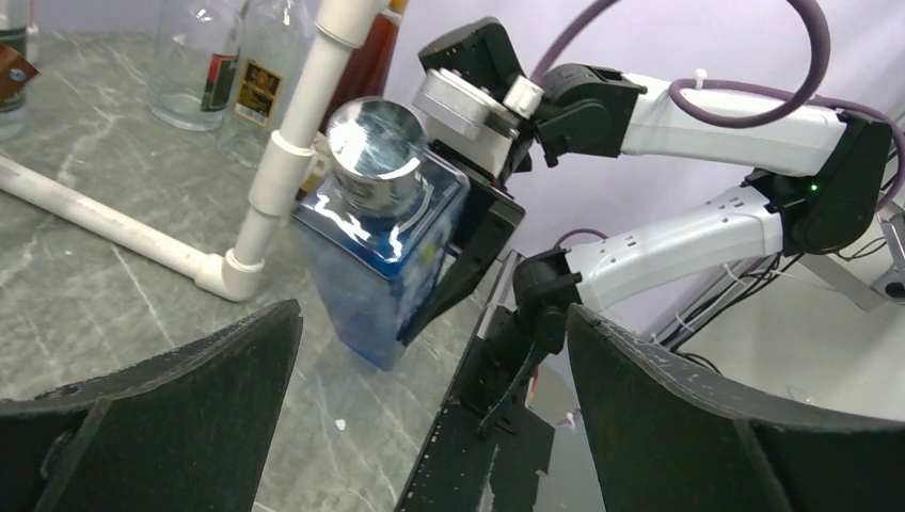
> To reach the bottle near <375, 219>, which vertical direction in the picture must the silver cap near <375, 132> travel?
down
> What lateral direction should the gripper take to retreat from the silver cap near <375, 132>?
right
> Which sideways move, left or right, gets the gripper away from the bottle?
right
